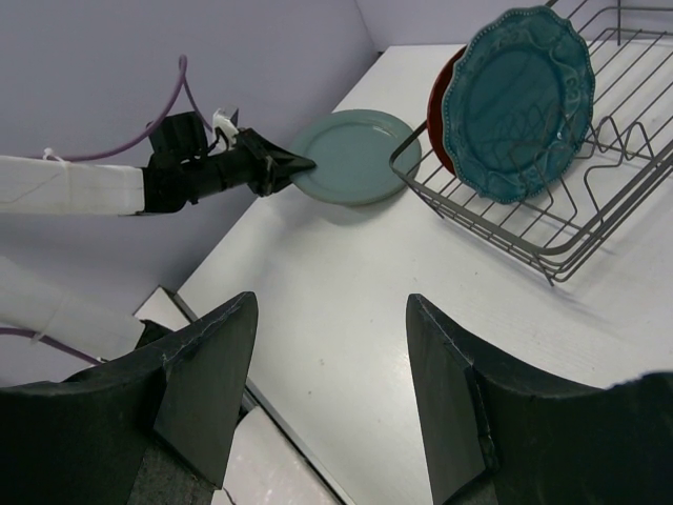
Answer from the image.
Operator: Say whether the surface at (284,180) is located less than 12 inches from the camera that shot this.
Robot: nope
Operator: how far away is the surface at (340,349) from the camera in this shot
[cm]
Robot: 52.8 centimetres
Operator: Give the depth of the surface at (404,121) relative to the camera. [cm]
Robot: 69.9 centimetres
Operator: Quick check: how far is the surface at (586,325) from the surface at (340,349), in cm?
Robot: 27.9 centimetres
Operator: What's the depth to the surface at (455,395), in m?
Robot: 0.080 metres
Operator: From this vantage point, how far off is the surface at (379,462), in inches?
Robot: 16.8 inches
